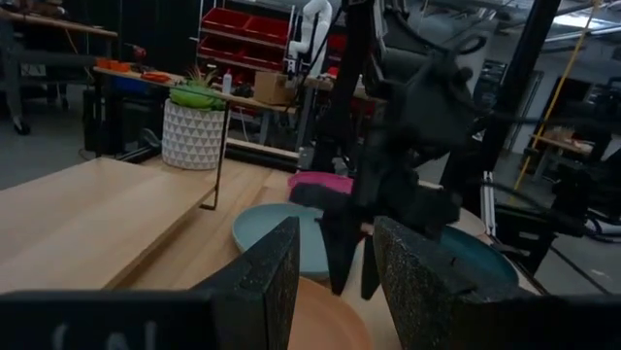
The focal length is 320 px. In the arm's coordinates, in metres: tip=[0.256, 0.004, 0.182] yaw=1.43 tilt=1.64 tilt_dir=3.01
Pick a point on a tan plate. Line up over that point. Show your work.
Tan plate: pixel (328, 329)
Spot straight below the gripper: below the picture
Error right in the picture ≈ 0.049 m
Error up in the picture ≈ 0.162 m
Picture right, in the arm's axes = (cos(yaw), sin(yaw)) = (cos(1.43), sin(1.43)) = (0.140, 0.990)
Picture up, in the arm's axes = (-sin(yaw), cos(yaw)) = (-0.990, 0.140)
Move = error right × picture right + error up × picture up = 0.049 × (0.140, 0.990) + 0.162 × (-0.990, 0.140) = (-0.154, 0.071) m
Target = tip + move = (0.256, 0.004) + (-0.154, 0.071) = (0.102, 0.075) m
Distance to move = √((-0.154)² + 0.071²) = 0.170 m
Lined up to begin with (within 0.02 m)? 0.170 ≥ 0.02, so no
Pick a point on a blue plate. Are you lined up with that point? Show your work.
Blue plate: pixel (259, 218)
Spot straight below the gripper: below the picture
Error right in the picture ≈ -0.056 m
Error up in the picture ≈ 0.347 m
Picture right, in the arm's axes = (cos(yaw), sin(yaw)) = (cos(1.43), sin(1.43)) = (0.140, 0.990)
Picture up, in the arm's axes = (-sin(yaw), cos(yaw)) = (-0.990, 0.140)
Move = error right × picture right + error up × picture up = -0.056 × (0.140, 0.990) + 0.347 × (-0.990, 0.140) = (-0.351, -0.007) m
Target = tip + move = (0.256, 0.004) + (-0.351, -0.007) = (-0.095, -0.003) m
Distance to move = √((-0.351)² + (-0.007)²) = 0.351 m
Lined up (within 0.02 m)? 0.351 ≥ 0.02, so no
